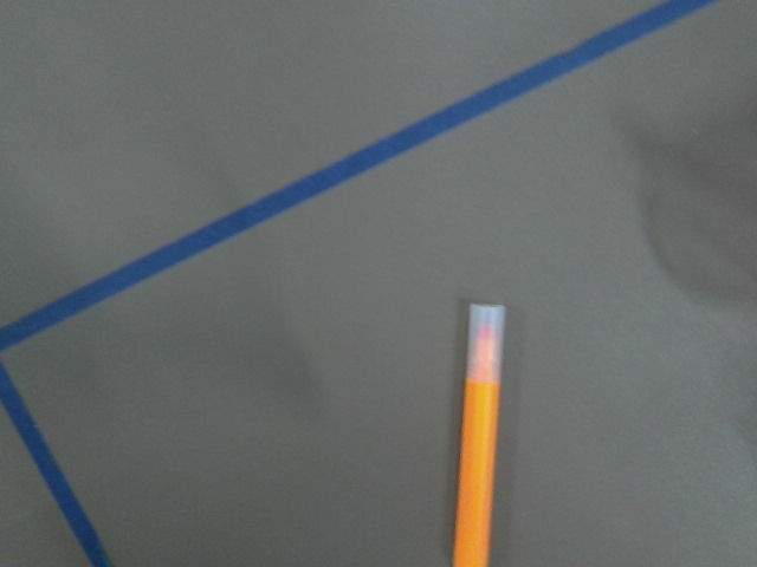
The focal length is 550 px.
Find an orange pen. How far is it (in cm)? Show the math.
Location: (487, 318)
Edge pixels: (461, 434), (495, 437)
Size in pixels = √((495 - 461)² + (437 - 434)²) = 34 px
Real size ≈ 1.7 cm
Depth = focal length × real size / size in pixels = 550 × 1.7 / 34 = 27.5 cm
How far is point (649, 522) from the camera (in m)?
0.276
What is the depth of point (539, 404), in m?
0.271
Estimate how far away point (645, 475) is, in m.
0.274
